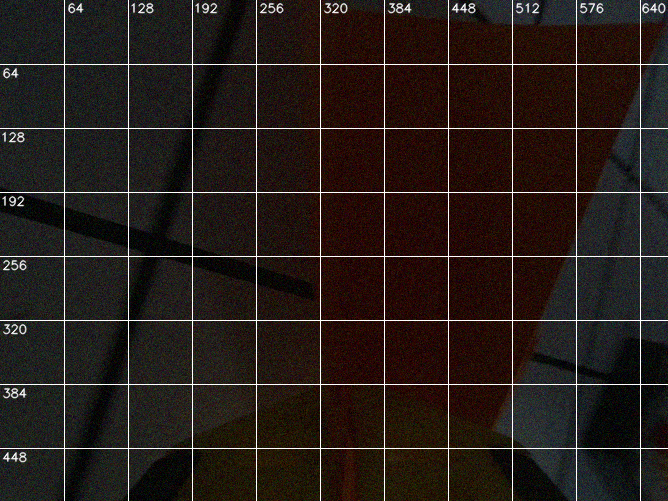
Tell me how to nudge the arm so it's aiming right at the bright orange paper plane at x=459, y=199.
36 mm right / 32 mm up
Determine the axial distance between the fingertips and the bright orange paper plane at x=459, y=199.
~50 mm
